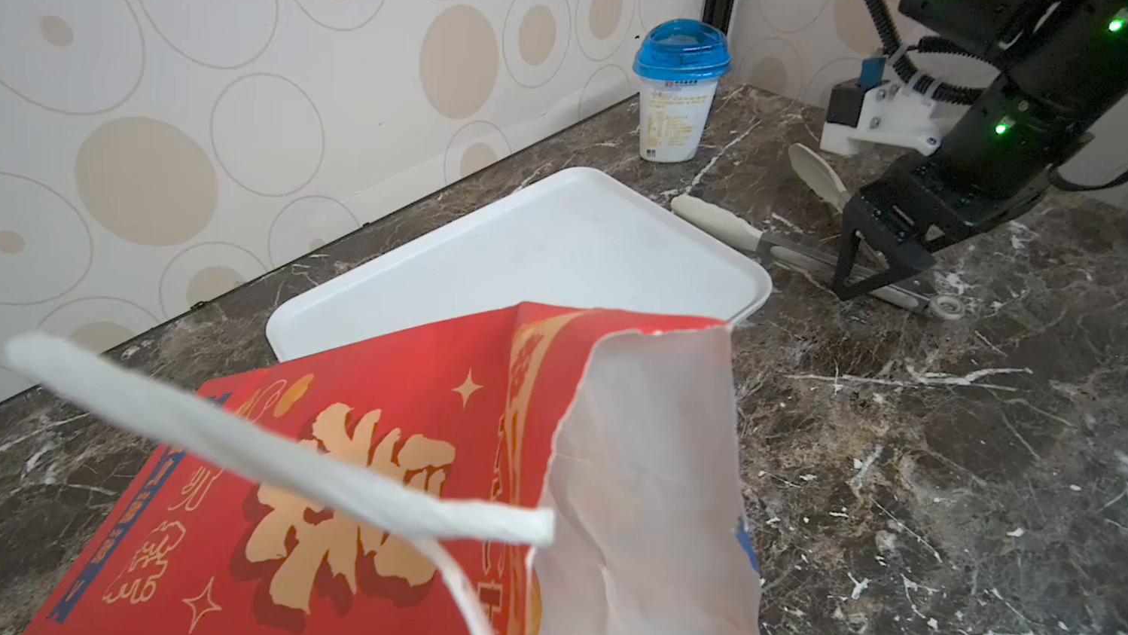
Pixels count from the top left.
To pick up the blue-lidded container at <681, 61>, how wide is it across? (in inches) Answer: 3.2 inches
Distance between the blue-lidded container at <681, 61> and the white plastic tray at <576, 243> please
(in inches) Answer: 8.1 inches
Depth to the white plastic tray at <576, 243>, please. (in inches) Answer: 19.7 inches
